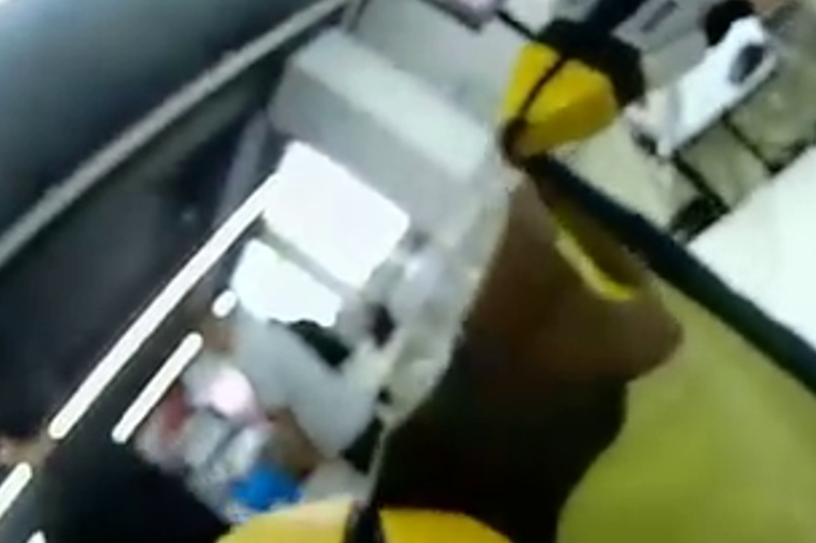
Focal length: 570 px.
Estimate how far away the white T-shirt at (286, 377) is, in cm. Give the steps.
Real size ≈ 65.6 cm
Endpoints: (234, 336), (359, 433)
Size in pixels = √((359 - 234)² + (433 - 336)²) = 158 px
Depth = focal length × real size / size in pixels = 570 × 65.6 / 158 = 236.7 cm
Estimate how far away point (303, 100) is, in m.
4.686
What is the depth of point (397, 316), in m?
3.206
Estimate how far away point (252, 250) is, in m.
5.852
